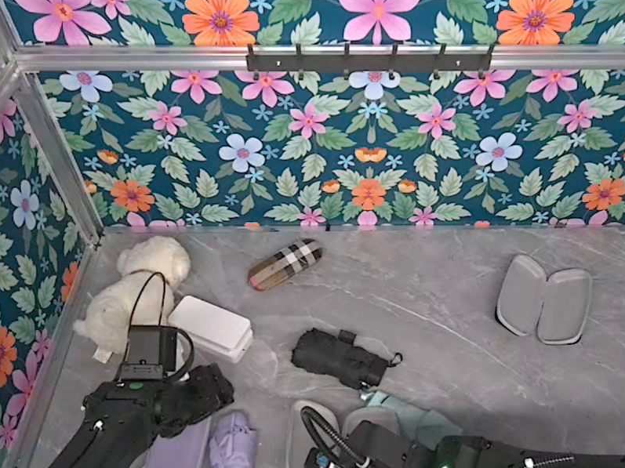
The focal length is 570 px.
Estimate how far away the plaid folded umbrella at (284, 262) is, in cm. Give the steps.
Physical span ≈ 16.6 cm
Edge pixels: (249, 284), (319, 240)
Span in pixels = √((319 − 249)² + (284 − 240)²) = 83 px
Distance = focal length × physical span ÷ span in pixels = 570 × 16.6 ÷ 83 = 114.0 cm
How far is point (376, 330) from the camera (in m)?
1.080
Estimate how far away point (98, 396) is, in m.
0.633
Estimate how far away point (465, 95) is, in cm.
103.1
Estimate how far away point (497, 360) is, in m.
1.028
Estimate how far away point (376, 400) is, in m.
0.944
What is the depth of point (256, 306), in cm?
110.3
